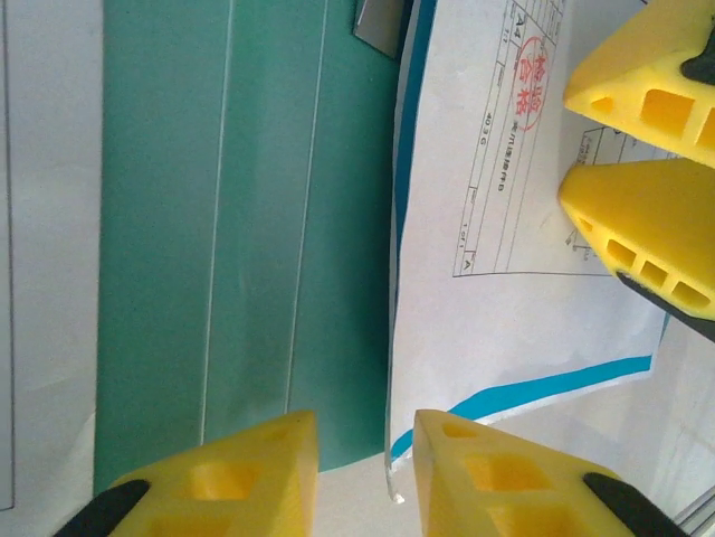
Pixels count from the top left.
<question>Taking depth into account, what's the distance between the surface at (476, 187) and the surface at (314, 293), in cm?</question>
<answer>5.5 cm</answer>
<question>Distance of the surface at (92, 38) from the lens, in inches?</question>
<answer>2.6 in</answer>
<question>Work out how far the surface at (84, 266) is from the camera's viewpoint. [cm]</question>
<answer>7.3 cm</answer>
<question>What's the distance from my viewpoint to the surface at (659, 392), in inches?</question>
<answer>10.8 in</answer>
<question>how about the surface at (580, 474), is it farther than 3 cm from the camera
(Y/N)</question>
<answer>Y</answer>
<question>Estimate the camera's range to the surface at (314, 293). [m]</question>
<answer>0.102 m</answer>
